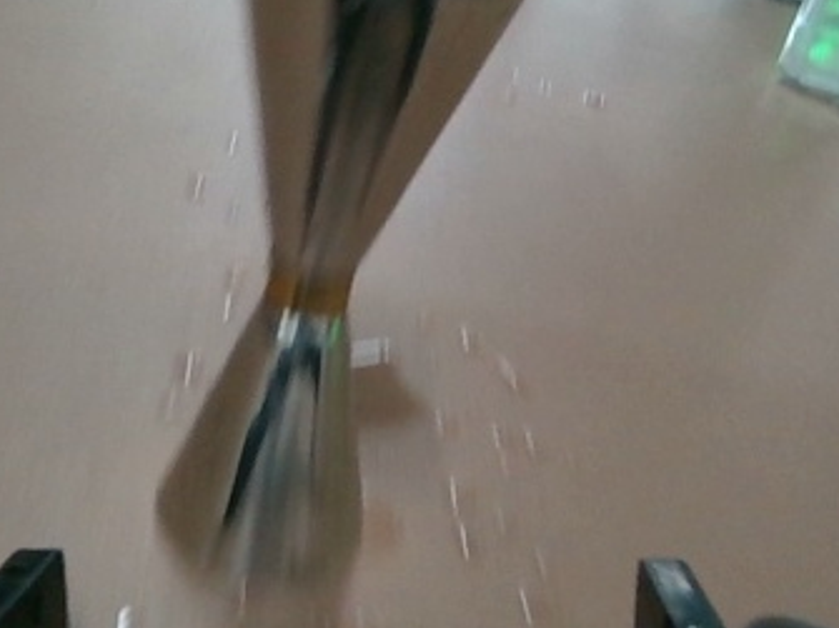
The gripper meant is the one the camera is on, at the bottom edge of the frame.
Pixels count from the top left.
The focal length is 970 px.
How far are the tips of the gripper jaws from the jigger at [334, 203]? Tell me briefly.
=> The jigger at [334, 203] sits 0.068 meters from the gripper's fingertips.
